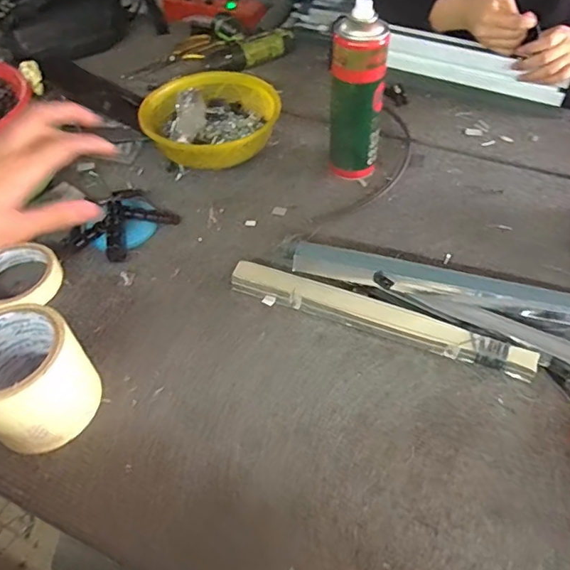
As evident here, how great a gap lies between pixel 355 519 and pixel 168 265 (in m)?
0.335

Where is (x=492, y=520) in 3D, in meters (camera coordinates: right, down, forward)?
(0.165, 0.186, 0.407)

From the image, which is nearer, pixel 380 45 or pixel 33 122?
pixel 33 122

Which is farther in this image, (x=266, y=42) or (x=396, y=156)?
(x=266, y=42)

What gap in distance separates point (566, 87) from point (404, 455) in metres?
0.617

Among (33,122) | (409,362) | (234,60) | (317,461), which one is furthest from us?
(234,60)

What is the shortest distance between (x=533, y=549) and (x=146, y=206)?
0.526 meters

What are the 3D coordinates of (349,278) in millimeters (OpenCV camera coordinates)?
(69, -7, 533)

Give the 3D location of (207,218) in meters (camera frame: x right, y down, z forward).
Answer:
(-0.100, -0.087, 0.640)

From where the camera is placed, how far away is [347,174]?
2.216ft

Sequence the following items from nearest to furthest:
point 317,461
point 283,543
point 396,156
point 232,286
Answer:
point 283,543 → point 317,461 → point 232,286 → point 396,156

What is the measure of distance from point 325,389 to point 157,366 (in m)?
0.169

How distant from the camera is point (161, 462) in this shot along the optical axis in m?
0.448

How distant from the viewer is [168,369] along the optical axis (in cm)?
50.6

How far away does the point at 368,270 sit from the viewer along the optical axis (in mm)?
530

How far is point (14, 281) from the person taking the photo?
1.898 ft

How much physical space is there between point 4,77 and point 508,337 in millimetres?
676

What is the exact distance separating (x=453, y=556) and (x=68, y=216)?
0.379 m

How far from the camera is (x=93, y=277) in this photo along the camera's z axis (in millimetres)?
581

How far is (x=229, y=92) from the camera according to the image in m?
0.766

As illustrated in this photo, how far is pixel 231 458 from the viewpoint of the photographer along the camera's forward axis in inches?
17.67

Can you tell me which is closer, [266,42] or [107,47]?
[266,42]

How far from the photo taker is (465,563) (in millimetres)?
392
